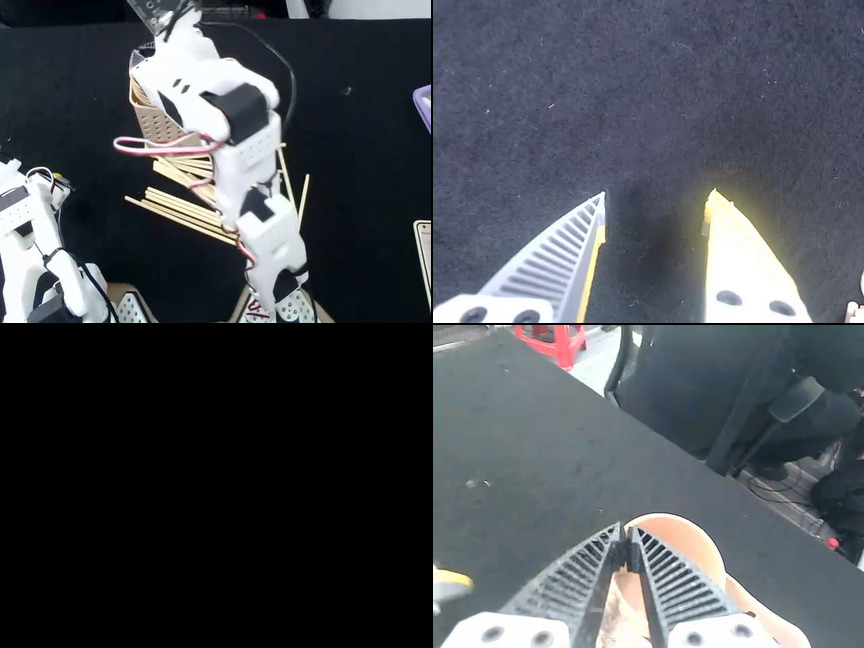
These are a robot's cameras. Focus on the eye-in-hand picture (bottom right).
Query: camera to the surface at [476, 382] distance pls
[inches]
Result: From the lens, the surface at [476, 382] is about 20.9 in away.
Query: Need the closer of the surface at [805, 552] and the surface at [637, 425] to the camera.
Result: Of the two, the surface at [805, 552] and the surface at [637, 425], the one nearest the camera is the surface at [805, 552].
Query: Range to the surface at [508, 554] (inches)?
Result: Measured from the camera, the surface at [508, 554] is 14.5 in away.
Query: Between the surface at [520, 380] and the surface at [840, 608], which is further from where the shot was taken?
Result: Between the surface at [840, 608] and the surface at [520, 380], the greater distance from the camera belongs to the surface at [520, 380].
